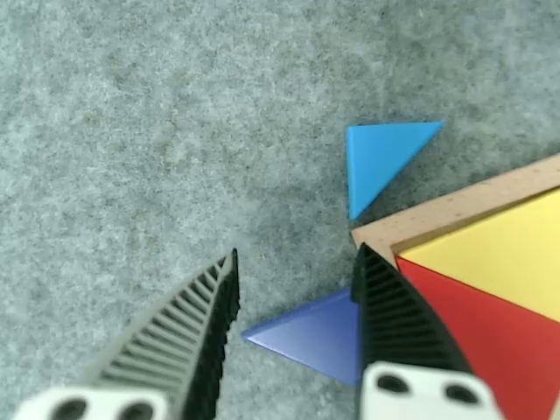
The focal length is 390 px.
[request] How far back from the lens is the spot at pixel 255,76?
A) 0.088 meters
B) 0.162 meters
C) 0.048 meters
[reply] B
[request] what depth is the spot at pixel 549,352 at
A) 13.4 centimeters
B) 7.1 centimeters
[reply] A
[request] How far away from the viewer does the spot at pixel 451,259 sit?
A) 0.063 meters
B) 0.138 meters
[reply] B
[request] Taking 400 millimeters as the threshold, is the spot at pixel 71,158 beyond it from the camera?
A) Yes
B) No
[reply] B
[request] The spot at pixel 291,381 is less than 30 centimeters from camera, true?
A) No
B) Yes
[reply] B
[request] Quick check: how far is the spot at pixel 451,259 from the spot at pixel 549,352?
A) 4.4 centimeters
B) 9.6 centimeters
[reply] A
